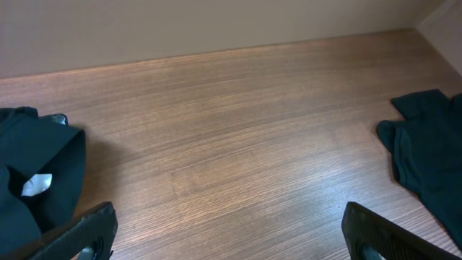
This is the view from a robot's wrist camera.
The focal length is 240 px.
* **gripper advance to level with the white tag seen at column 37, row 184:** 17.1 cm
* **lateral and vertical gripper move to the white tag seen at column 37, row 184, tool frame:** left: 25.4 cm and down: 12.5 cm
